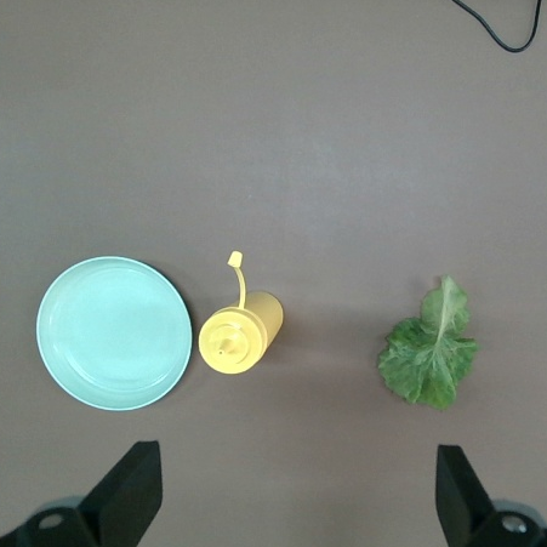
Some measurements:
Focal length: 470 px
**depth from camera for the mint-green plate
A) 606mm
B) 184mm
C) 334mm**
A

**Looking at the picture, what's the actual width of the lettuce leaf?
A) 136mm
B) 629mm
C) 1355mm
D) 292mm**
A

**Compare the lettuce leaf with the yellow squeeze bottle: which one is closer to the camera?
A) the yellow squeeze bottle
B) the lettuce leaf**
A

